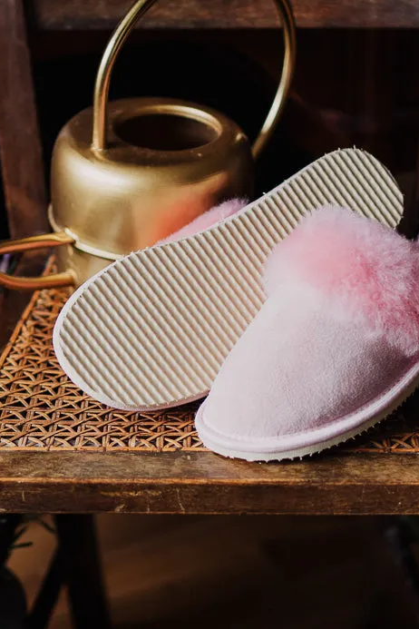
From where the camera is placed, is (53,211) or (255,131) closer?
(53,211)

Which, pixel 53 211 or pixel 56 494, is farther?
pixel 53 211

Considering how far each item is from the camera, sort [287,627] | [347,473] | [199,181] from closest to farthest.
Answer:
[347,473] → [199,181] → [287,627]

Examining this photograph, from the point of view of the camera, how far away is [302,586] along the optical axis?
1.42 meters

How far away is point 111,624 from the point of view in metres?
1.34

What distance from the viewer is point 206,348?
0.86 meters

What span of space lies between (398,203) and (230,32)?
65 centimetres

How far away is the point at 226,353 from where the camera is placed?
860 millimetres

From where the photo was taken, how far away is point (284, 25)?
101cm

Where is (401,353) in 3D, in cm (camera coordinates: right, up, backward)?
(12, -2, -81)

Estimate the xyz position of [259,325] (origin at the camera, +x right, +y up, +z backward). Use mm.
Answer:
(31, -7, -828)

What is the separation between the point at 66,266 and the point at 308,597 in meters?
0.55

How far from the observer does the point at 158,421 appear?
2.79 feet

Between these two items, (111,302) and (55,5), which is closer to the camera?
(111,302)

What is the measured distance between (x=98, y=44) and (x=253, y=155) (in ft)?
1.67

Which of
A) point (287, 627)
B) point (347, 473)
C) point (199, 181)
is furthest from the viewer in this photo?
point (287, 627)

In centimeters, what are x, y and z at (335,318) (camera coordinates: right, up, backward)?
(8, 0, -81)

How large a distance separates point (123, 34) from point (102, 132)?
0.23ft

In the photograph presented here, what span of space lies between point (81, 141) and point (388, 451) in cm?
33

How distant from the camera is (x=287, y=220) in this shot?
91 centimetres

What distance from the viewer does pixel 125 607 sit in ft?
4.55

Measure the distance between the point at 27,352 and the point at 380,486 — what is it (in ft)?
0.95

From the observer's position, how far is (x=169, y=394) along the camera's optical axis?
0.84 metres
